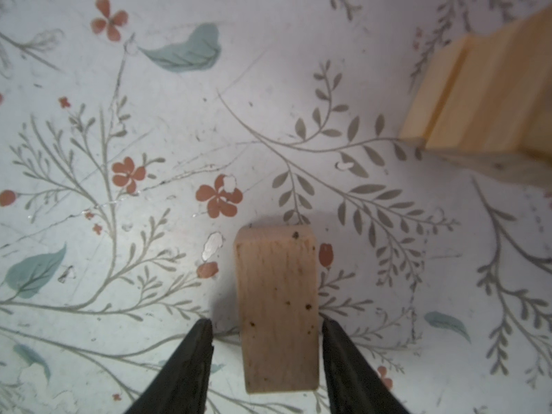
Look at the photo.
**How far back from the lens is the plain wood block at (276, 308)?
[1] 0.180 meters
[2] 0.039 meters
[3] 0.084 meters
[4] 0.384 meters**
3

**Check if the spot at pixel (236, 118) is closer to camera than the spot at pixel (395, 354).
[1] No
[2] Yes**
2

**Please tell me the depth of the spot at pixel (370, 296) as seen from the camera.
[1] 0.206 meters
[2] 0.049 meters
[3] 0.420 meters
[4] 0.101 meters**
4

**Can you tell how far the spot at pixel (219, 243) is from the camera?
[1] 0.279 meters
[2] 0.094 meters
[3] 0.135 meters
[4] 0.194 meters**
2

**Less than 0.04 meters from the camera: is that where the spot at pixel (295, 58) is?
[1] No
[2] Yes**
1

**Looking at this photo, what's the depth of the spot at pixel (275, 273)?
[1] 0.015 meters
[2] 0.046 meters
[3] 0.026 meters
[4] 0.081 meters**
4

